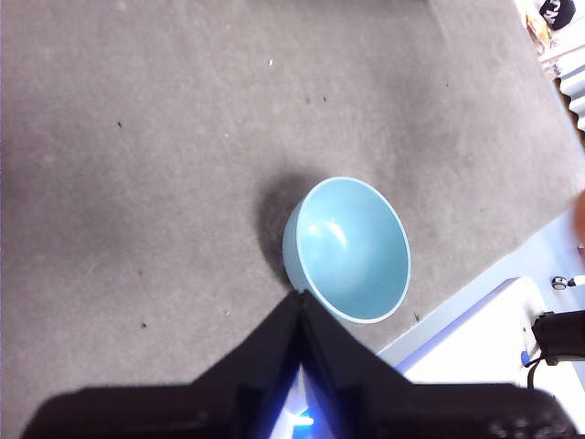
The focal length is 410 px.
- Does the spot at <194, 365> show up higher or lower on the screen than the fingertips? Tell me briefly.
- In the picture, the spot at <194, 365> appears lower than the fingertips.
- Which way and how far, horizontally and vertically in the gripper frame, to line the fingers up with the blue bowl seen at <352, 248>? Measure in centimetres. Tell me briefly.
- Go 4.9 cm to the right and 8.9 cm down.
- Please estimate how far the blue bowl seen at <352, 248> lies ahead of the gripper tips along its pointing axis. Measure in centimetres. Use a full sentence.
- In the pointing direction, the distance still to close between the jaws and the blue bowl seen at <352, 248> is 24.9 cm.
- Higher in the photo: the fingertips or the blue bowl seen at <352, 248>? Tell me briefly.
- In the photo, the blue bowl seen at <352, 248> appears higher than the fingertips.
